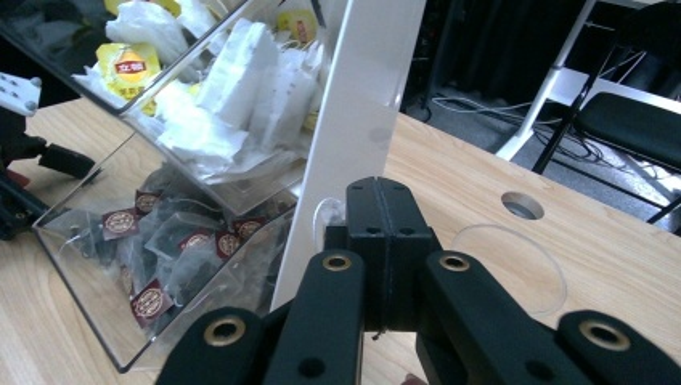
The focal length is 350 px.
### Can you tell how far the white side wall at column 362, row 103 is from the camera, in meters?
Roughly 0.194 m from the viewpoint.

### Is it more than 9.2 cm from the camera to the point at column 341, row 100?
yes

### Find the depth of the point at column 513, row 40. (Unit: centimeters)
186.5 cm.

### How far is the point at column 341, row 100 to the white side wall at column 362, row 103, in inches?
0.9 in or so.

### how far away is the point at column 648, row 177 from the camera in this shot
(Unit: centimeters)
Maybe 162.1 cm.

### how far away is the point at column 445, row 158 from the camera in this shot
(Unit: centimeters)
47.7 cm.

